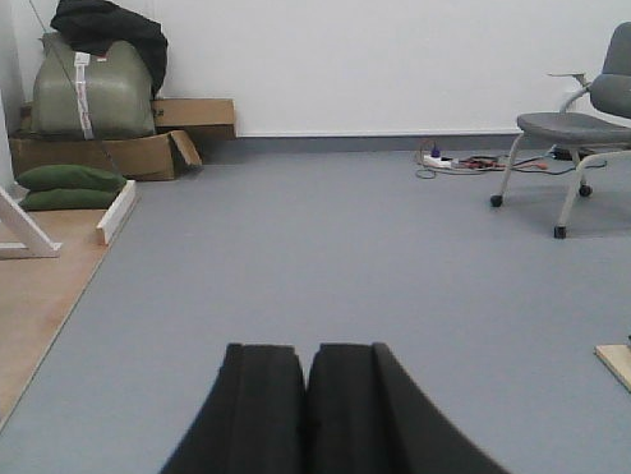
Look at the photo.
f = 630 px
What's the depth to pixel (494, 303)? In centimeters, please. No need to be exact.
209 centimeters
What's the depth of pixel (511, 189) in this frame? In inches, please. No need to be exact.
127 inches
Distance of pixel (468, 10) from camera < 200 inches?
yep
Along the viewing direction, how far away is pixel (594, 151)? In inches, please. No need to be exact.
105 inches
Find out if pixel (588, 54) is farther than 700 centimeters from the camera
nope
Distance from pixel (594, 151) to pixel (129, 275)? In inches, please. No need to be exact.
76 inches
